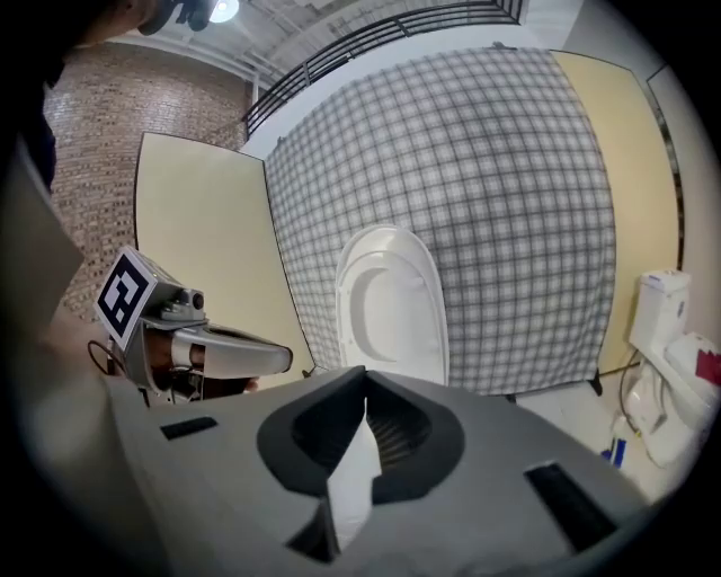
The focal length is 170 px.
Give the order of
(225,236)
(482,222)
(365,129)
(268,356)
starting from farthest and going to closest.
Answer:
(225,236) > (365,129) > (482,222) > (268,356)

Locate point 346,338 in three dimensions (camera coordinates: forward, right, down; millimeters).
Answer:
(596, -52, 189)

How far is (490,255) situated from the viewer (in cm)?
54.5

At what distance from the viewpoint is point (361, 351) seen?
1.869 ft

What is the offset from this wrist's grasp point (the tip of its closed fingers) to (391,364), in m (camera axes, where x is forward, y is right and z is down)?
(0.426, 0.108, 0.208)

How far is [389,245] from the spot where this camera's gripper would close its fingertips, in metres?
0.44

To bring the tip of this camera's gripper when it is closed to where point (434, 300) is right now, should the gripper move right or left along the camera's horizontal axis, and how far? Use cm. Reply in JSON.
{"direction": "right", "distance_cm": 20.9}

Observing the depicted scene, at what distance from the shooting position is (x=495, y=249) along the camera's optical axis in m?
0.53

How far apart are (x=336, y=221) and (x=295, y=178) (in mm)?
437

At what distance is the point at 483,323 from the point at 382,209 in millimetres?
648

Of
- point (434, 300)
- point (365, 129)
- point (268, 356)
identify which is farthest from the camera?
point (365, 129)

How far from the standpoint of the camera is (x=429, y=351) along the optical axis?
472 millimetres

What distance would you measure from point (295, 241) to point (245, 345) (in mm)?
1044

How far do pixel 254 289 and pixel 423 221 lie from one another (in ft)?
3.40

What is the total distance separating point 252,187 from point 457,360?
1.63m

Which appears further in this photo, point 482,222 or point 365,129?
point 365,129

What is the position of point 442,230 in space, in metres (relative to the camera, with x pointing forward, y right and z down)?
(0.599, 0.311, -0.214)

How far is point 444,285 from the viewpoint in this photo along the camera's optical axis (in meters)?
0.65

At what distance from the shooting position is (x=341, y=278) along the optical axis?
578 millimetres

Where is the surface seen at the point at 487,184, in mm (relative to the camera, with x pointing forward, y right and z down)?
(481, 460, -372)

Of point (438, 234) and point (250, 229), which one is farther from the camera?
point (250, 229)

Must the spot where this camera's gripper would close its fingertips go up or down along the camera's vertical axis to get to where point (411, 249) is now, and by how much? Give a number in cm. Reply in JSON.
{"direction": "up", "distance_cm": 15.8}

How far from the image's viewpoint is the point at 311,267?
1.02 meters

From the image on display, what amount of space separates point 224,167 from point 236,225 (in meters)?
0.41

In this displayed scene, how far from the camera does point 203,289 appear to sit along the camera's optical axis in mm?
720

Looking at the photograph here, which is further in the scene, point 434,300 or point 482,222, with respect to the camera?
point 482,222

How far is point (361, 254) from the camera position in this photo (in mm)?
537
